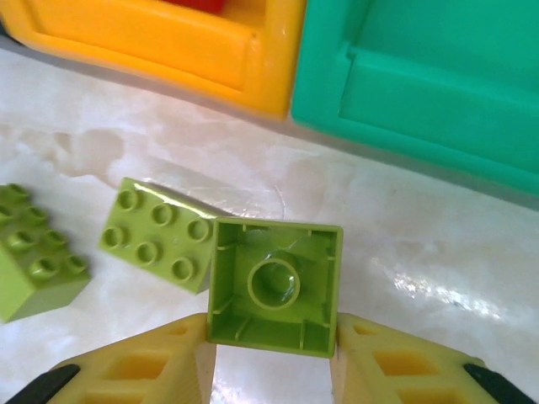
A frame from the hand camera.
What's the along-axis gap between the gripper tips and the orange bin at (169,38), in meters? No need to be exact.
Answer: About 0.06 meters.
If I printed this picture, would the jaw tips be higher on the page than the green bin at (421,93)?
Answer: No.
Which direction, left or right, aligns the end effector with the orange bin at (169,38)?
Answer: Left.
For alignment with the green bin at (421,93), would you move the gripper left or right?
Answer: Right.
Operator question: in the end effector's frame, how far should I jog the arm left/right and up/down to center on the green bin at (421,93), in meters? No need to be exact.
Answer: Right: 0.04 meters / up: 0.06 meters.
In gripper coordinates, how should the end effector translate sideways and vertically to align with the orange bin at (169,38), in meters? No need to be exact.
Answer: Left: 0.03 meters / up: 0.08 meters.
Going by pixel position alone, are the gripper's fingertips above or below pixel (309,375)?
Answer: Above.
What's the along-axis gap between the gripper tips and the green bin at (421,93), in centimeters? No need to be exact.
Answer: About 3 centimeters.
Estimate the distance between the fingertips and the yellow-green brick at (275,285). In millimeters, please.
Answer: About 12 millimeters.
